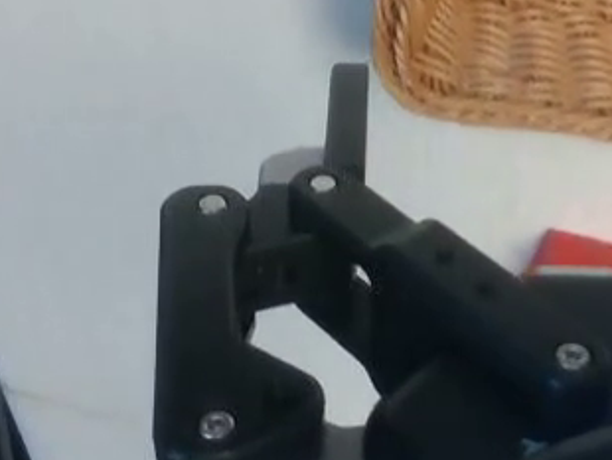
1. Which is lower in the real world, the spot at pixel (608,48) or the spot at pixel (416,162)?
spot at pixel (416,162)
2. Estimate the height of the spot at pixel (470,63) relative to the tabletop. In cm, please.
4.5
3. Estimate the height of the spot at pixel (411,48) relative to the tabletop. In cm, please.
6.0
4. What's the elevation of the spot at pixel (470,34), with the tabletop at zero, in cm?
3.0
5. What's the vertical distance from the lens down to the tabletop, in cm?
48.6
